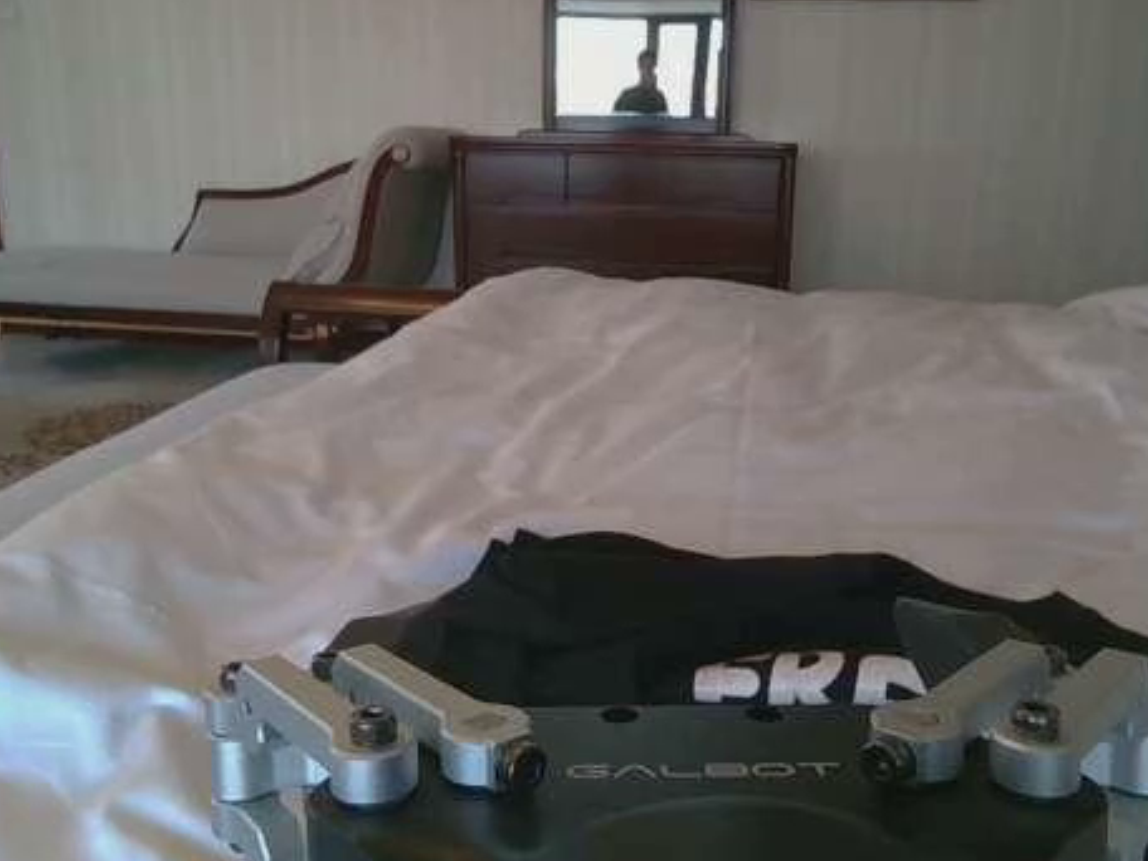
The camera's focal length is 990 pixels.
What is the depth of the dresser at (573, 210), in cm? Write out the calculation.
Physical span ≈ 111.6 cm
Edges: (456, 210), (791, 210)
Span in the image = 791 − 456 = 335 px
Distance = focal length × physical span ÷ span in the image = 990 × 111.6 ÷ 335 = 329.8 cm
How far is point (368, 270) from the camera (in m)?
3.216
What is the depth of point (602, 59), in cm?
359.3
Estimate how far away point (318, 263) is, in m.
3.271
